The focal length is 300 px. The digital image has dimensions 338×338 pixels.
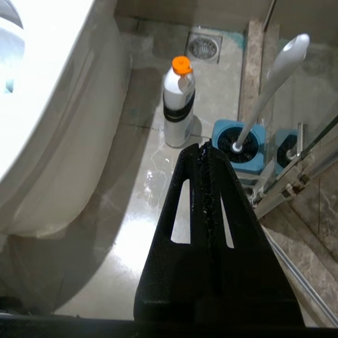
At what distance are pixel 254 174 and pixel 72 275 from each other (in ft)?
1.463

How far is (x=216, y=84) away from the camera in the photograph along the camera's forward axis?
0.820 metres

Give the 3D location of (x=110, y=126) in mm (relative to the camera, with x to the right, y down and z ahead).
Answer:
(-140, -104, 730)

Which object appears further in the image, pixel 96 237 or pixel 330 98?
pixel 96 237

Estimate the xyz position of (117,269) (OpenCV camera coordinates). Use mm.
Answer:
(-113, 218, 661)

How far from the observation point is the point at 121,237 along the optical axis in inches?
26.90

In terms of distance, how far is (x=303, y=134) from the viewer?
384mm

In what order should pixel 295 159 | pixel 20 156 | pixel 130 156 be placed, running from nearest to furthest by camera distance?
pixel 20 156
pixel 295 159
pixel 130 156

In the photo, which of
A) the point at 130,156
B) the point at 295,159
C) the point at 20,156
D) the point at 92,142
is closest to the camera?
the point at 20,156

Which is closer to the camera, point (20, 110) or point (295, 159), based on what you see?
point (20, 110)

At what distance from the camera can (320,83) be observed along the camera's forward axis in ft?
1.168

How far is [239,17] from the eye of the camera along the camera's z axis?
82.5 centimetres

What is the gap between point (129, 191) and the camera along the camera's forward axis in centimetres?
71.7

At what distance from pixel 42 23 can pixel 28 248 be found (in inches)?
19.72

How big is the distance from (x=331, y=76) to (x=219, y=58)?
1.836 ft

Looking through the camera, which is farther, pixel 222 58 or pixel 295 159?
pixel 222 58

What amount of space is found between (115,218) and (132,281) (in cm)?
14.3

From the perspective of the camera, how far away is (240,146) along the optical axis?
557 millimetres

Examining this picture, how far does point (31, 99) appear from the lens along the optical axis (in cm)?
33.9

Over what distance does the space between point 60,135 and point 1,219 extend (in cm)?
12.4

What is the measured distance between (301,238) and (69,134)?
0.506 meters

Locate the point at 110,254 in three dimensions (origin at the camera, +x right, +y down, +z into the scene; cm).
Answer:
(-13.0, 19.0, 67.1)

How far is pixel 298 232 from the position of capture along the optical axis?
66.8 cm
